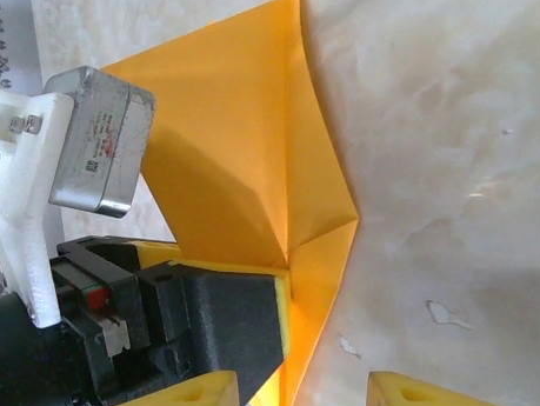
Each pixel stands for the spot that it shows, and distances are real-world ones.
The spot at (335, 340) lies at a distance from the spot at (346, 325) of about 1.1 centimeters.
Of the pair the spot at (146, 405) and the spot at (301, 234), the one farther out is the spot at (301, 234).
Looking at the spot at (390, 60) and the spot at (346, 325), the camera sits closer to the spot at (390, 60).
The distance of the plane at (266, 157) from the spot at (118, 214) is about 6.9 centimeters.
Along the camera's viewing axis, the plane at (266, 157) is 19.7 centimeters out.
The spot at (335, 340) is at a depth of 18.9 centimeters.
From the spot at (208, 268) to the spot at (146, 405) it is 8.6 centimeters.
